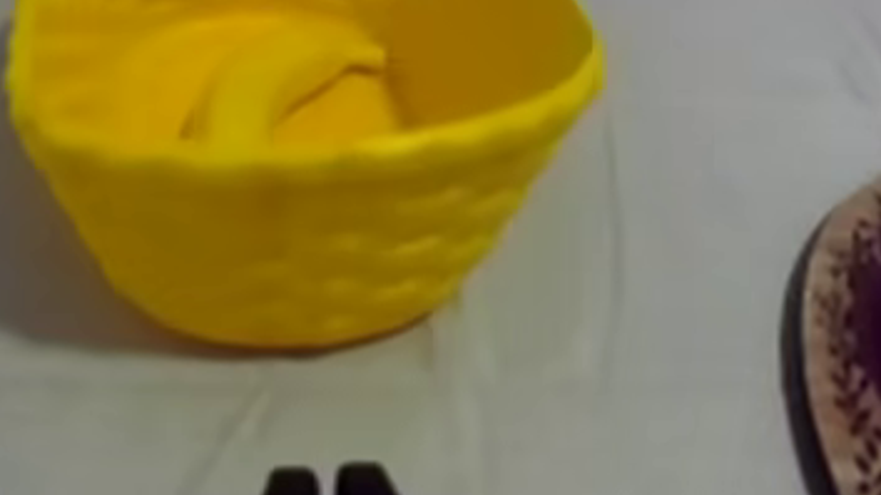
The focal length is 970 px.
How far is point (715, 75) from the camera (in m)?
0.487
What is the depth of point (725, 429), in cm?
34.9
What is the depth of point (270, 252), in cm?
29.9
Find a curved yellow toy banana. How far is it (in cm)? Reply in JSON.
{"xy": [270, 70], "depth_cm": 44.8}
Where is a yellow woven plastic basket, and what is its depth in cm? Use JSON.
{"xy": [299, 225], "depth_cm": 28.7}
